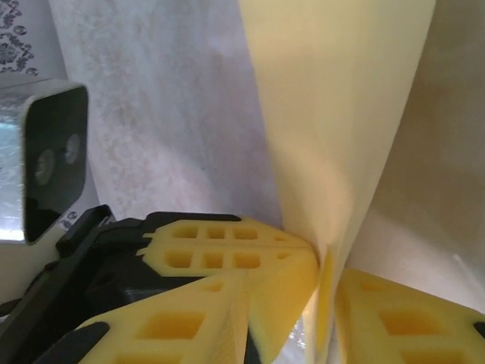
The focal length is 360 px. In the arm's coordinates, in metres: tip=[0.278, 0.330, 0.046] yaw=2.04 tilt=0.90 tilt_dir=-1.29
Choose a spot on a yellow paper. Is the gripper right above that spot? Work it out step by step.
Yellow paper: at (337, 16)
Spot straight below the gripper: (377, 239)
Error right in the picture ≈ -0.017 m
Error up in the picture ≈ 0.068 m
Picture right, in the arm's axes = (cos(yaw), sin(yaw)) = (cos(2.04), sin(2.04)) = (-0.452, 0.892)
Picture up, in the arm's axes = (-sin(yaw), cos(yaw)) = (-0.892, -0.452)
Move = error right × picture right + error up × picture up = -0.017 × (-0.452, 0.892) + 0.068 × (-0.892, -0.452) = (-0.053, -0.046) m
Goal = tip + move = (0.278, 0.330) + (-0.053, -0.046) = (0.225, 0.284) m
Length of the move = √((-0.053)² + (-0.046)²) = 0.070 m
Lined up (within 0.02 m)? 0.070 ≥ 0.02, so no
